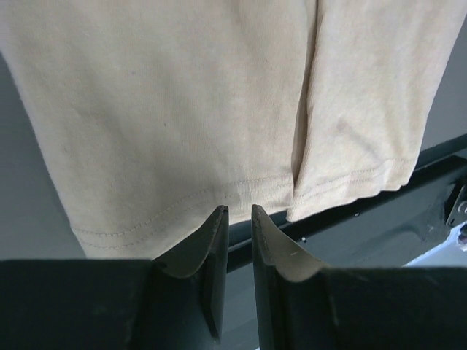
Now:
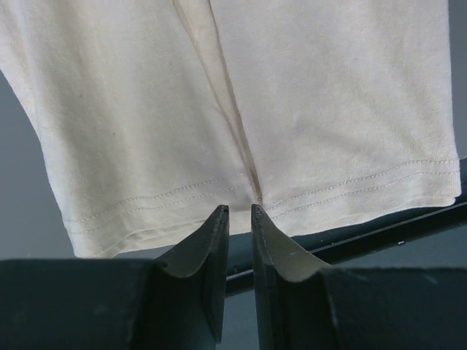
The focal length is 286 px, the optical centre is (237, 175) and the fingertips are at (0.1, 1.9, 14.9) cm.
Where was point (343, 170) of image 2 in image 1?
[354, 163]
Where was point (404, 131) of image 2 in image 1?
[398, 137]
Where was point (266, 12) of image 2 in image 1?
[357, 13]
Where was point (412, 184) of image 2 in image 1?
[385, 174]
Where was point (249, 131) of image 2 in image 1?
[311, 127]
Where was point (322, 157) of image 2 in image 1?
[347, 152]
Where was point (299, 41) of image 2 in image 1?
[367, 49]
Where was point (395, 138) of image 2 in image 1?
[388, 141]
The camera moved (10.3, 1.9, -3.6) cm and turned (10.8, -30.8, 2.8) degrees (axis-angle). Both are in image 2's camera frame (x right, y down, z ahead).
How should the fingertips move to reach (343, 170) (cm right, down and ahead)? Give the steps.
Same point in image 1: (354, 163)
Lens distortion: small
Corrected for the turn = (354, 163) rotated by (-10.8, 30.8, -2.8) degrees = (621, 213)
Parallax in x = 621 − 343 = 278 px
Pixels from centre = 621 − 237 = 384 px
Depth = (focal length × move right − pixels from centre × move ahead) ÷ parallax = (286 × 10.3 − 384 × (-3.6)) ÷ 278 = (2945.8 − (-1382.4)) ÷ 278 = 4328.2 ÷ 278 = 15.6 cm
Right of the camera = (x − centre x) × depth ÷ focal length = (343 − 237) × 15.6 ÷ 286 = 5.8 cm
Down from the camera = (y − centre y) × depth ÷ focal length = (170 − 175) × 15.6 ÷ 286 = -0.3 cm
Offset = (right, down, depth) − fingertips = (5.8, -0.3, 15.6) − (0.1, 1.9, 14.9) = (5.7, -2.2, 0.7) cm
Is that point where the fingertips would close? no
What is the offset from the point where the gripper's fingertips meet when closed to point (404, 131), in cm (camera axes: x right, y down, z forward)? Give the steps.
Same point in image 1: (398, 137)
Lens distortion: small
Corrected for the turn = (398, 137) rotated by (-10.8, 30.8, -2.8) degrees = (725, 166)
Parallax in x = 725 − 404 = 321 px
Pixels from centre = 725 − 237 = 488 px
Depth = (focal length × move right − pixels from centre × move ahead) ÷ parallax = (286 × 10.3 − 488 × (-3.6)) ÷ 321 = (2945.8 − (-1756.8)) ÷ 321 = 4702.6 ÷ 321 = 14.6 cm
Right of the camera = (x − centre x) × depth ÷ focal length = (404 − 237) × 14.6 ÷ 286 = 8.5 cm
Down from the camera = (y − centre y) × depth ÷ focal length = (131 − 175) × 14.6 ÷ 286 = -2.2 cm
Offset = (right, down, depth) − fingertips = (8.5, -2.2, 14.6) − (0.1, 1.9, 14.9) = (8.4, -4.1, -0.3) cm
Is that point where the fingertips would close? no
